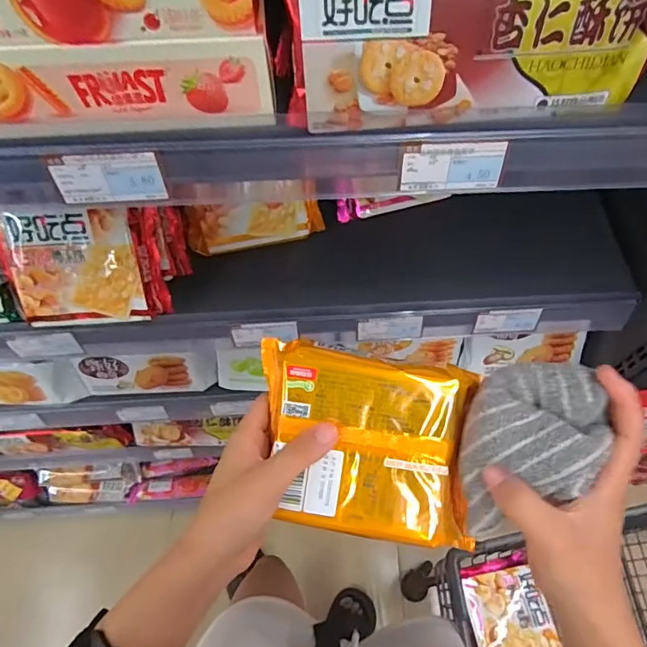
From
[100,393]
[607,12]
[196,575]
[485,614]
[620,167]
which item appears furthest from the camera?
[100,393]

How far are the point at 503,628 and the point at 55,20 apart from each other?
0.784m

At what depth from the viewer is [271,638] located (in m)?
0.467

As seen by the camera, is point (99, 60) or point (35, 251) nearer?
point (99, 60)

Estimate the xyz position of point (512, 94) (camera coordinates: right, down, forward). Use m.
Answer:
(0.127, -0.151, 0.320)

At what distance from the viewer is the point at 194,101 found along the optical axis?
32.2cm

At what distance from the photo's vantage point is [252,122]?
0.333 m

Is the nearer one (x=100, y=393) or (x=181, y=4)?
(x=181, y=4)

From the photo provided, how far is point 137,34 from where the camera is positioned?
288mm

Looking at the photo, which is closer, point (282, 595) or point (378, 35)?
point (378, 35)

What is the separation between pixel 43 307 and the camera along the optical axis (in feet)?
1.600

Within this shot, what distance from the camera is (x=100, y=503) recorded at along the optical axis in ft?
3.476

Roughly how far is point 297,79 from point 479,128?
0.424 feet

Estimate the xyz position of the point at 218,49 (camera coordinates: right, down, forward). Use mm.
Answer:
(-61, -160, 296)

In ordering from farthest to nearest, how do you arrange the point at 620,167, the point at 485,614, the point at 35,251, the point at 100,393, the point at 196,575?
the point at 100,393 → the point at 485,614 → the point at 35,251 → the point at 620,167 → the point at 196,575

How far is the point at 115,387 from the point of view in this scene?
69.5cm

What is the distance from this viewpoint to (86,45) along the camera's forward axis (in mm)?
293

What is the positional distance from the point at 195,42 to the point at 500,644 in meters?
0.750

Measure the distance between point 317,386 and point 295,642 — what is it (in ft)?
1.095

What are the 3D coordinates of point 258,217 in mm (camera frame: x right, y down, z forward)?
(-73, -117, 545)

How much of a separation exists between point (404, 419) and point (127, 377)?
0.521m

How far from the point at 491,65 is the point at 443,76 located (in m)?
0.031

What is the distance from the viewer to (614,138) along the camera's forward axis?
13.45 inches
